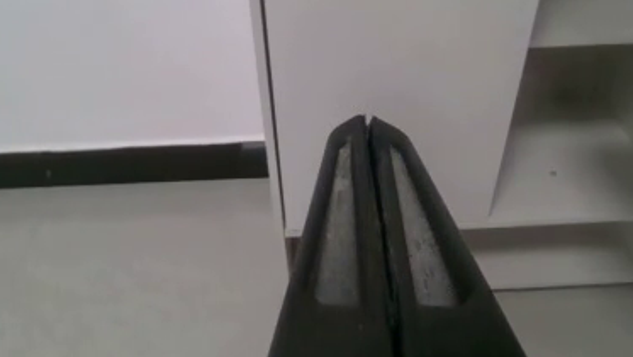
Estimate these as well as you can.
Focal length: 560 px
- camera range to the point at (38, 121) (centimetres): 69.7
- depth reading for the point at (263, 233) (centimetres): 69.6
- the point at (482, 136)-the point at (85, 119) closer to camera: point at (482, 136)
